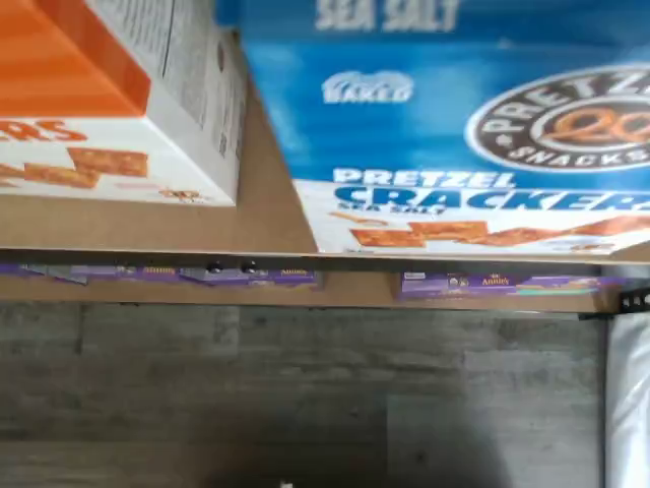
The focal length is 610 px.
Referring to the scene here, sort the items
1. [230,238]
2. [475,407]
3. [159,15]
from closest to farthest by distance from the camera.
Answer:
[159,15], [230,238], [475,407]

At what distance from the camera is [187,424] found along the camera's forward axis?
0.999 metres

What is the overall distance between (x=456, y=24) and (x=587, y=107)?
1.56 inches

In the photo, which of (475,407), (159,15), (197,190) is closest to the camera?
(159,15)

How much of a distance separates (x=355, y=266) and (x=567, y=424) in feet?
2.472

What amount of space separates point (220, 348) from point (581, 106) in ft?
3.083

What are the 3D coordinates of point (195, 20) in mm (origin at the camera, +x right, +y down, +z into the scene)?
(-47, -80, 210)

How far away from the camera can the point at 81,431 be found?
100.7 cm

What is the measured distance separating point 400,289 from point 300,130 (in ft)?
2.135

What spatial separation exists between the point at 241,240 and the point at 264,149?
0.047 m

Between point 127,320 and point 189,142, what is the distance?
871 mm

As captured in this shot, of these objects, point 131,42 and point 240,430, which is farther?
point 240,430

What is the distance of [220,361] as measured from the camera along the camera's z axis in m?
1.009

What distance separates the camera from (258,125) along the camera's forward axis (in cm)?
31.0

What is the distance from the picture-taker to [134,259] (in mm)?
346

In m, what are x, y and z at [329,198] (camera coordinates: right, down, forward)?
(-0.001, -0.018, 0.193)

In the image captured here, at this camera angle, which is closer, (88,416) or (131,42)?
(131,42)

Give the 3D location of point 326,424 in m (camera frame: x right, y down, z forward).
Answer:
(-0.012, 0.272, 0.985)

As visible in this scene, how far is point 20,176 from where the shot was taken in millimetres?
257

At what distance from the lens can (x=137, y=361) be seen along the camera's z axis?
1017mm

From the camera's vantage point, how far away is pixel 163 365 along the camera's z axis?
3.324 feet

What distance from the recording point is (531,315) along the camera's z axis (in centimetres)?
98.3

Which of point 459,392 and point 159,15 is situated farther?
point 459,392
